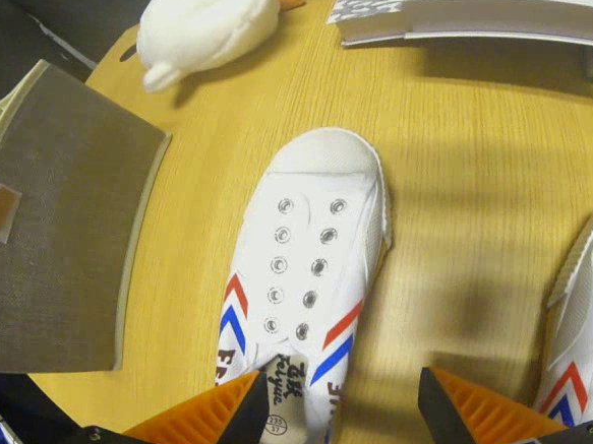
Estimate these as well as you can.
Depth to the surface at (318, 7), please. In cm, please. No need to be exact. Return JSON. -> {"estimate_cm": 31}
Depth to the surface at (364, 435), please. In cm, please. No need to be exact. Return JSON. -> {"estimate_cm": 17}
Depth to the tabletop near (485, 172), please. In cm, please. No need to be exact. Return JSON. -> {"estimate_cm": 19}
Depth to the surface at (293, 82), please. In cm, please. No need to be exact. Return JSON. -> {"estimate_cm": 28}
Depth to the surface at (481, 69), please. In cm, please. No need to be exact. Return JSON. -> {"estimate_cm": 21}
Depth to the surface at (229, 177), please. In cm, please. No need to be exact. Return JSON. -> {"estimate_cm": 27}
